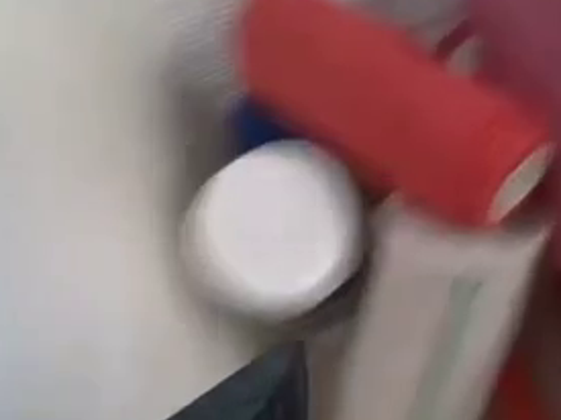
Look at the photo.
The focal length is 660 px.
Question: How far does point <466, 341> lie from the point of view of this shot? Report lengths in cm.
Answer: 18.5 centimeters

Question: Depth estimate for point <445, 82>, please. Report lengths in cm.
Answer: 18.4 centimeters

Question: What depth would a depth sensor at the camera report for point <519, 249>? Report lengths in cm.
Answer: 17.4 centimeters

Question: How far is point <337, 274> from where the picture was taken? Report lengths in cm.
Answer: 20.2 centimeters

Question: how far between point <292, 54> and point <515, 62>
Report lengths in cm.
Answer: 6.8 centimeters

Question: Point <466, 341> from point <337, 274>, distance? Report lengths in cm.
Answer: 4.4 centimeters

Question: which of point <292, 54> and point <429, 188> does the camera see from farther away
Answer: Point <292, 54>

Question: How far is point <515, 62> from where the picture was taken? Report lengths in cm.
Answer: 19.4 centimeters

